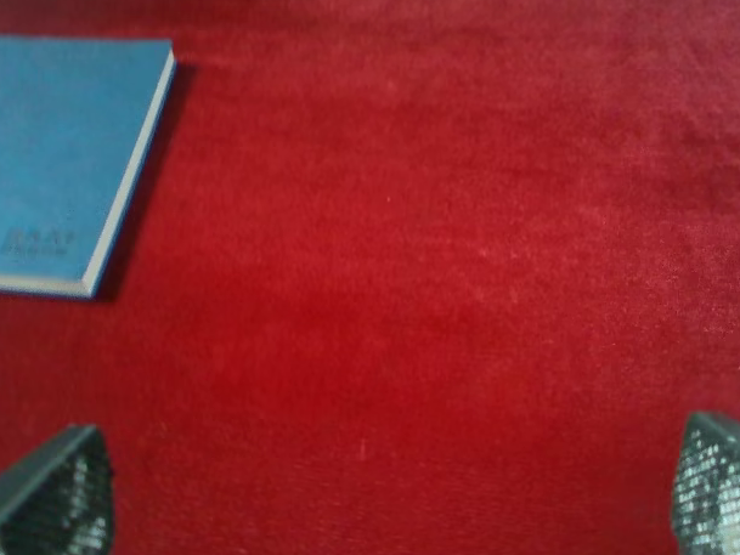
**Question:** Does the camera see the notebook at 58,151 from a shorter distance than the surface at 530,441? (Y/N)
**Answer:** N

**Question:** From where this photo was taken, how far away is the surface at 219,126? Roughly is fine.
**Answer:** 51 cm

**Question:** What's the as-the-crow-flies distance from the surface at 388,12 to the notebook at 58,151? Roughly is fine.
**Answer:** 27 cm

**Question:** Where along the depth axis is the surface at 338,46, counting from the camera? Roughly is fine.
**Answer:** 55 cm

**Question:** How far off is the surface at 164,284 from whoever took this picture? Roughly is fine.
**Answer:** 44 cm

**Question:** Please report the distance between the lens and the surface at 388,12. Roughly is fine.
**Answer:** 57 cm

